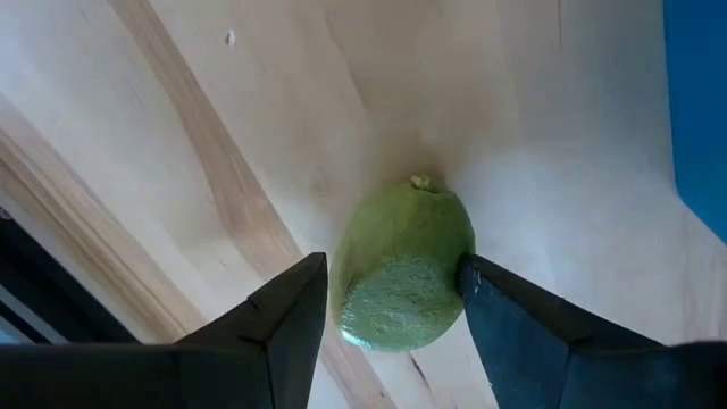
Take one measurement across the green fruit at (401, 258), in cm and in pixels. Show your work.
Actual size ≈ 3.6 cm
Edge pixels: (338, 245), (457, 270)
Size in pixels = √((457 - 338)² + (270 - 245)²) = 122 px
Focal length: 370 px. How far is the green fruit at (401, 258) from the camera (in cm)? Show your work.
Depth = focal length × actual size / size in pixels = 370 × 3.6 / 122 = 10.9 cm
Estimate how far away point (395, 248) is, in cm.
10.0
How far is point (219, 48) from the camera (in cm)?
10.3
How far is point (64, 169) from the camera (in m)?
0.124
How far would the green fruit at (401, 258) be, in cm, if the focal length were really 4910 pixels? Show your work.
Depth = focal length × actual size / size in pixels = 4910 × 3.6 / 122 = 144.9 cm
